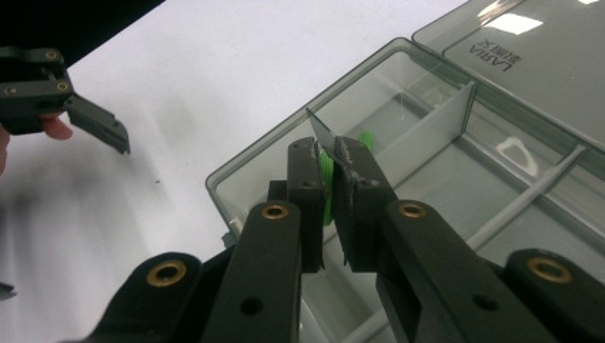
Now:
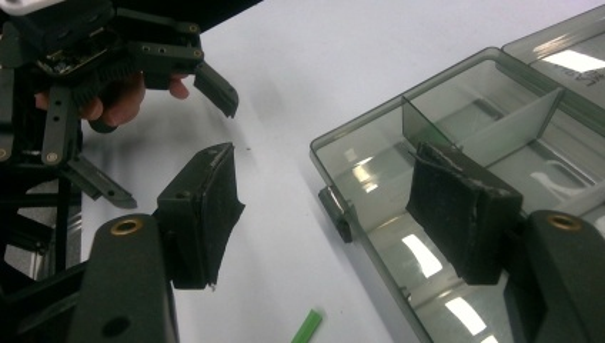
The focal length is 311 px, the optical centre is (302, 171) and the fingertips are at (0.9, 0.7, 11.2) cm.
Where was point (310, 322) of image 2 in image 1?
out of view
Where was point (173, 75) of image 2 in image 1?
[42, 115]
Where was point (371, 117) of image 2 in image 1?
[274, 138]
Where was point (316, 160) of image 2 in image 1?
[214, 199]
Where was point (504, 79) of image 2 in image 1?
[420, 70]
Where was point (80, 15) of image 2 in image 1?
out of view
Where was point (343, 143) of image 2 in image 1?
[249, 169]
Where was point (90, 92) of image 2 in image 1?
out of view
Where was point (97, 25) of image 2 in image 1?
out of view
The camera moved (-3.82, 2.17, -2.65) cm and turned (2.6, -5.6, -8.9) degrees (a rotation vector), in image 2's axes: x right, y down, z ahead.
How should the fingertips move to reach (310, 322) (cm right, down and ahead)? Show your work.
Same point in image 1: out of view, so can't triangulate
Depth by eye ≈ 16.6 cm
Right of the camera = (x - centre x) * depth / focal length = (310 - 302) * 16.6 / 311 = 0.4 cm
Down from the camera = (y - centre y) * depth / focal length = (322 - 171) * 16.6 / 311 = 8.1 cm
From the fingertips = (right, down, depth) - fingertips = (0.4, 8.1, 16.6) - (0.9, 0.7, 11.2) = (-0.5, 7.4, 5.4) cm
Between the fingers? no
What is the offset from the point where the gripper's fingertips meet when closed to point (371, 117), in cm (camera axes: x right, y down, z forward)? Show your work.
Same point in image 1: (274, 138)
Lens distortion: small
Corrected for the turn = (274, 138) rotated by (-2.6, 5.6, 8.9) degrees = (309, 151)
Disparity in x = 309 - 371 = -62 px
Pixels from centre = 309 - 302 = 7 px
Depth = (focal length * move right - pixels from centre * move ahead) / disparity = (311 * (-3.82) - 7 * (-2.65)) / (-62) = (-1188.02 - (-18.55)) / (-62) = -1169.47 / (-62) = 18.9 cm
Right of the camera = (x - centre x) * depth / focal length = (371 - 302) * 18.9 / 311 = 4.2 cm
Down from the camera = (y - centre y) * depth / focal length = (117 - 171) * 18.9 / 311 = -3.3 cm
From the fingertips = (right, down, depth) - fingertips = (4.2, -3.3, 18.9) - (0.9, 0.7, 11.2) = (3.3, -4.0, 7.7) cm
Between the fingers? no
